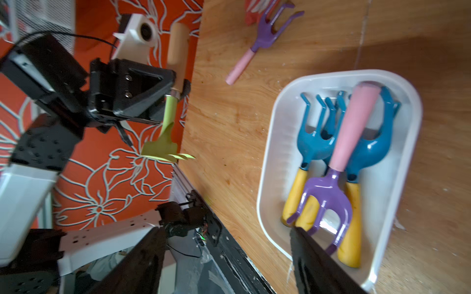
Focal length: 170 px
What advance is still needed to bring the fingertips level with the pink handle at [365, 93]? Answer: Roughly 12.9 cm.
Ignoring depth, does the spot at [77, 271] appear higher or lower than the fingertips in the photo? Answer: The spot at [77, 271] is lower in the photo.
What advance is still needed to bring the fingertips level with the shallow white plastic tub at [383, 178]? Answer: Roughly 11.0 cm.
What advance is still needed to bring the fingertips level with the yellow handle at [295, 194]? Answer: Roughly 15.1 cm.
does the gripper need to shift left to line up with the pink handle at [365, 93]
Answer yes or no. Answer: no
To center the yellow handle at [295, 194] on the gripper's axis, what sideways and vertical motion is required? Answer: To line the gripper up with the yellow handle at [295, 194] in its own frame, it should move 10.7 cm to the right and 10.8 cm down.
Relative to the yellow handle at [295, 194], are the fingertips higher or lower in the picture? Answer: The fingertips are lower in the picture.
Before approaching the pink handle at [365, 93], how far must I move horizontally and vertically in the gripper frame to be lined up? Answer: The alignment correction needed for the pink handle at [365, 93] in gripper coordinates is 15.2 cm to the right and 5.2 cm up.
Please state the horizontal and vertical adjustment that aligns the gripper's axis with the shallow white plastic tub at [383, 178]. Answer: It's 19.5 cm to the right and 4.4 cm down in the gripper's frame.
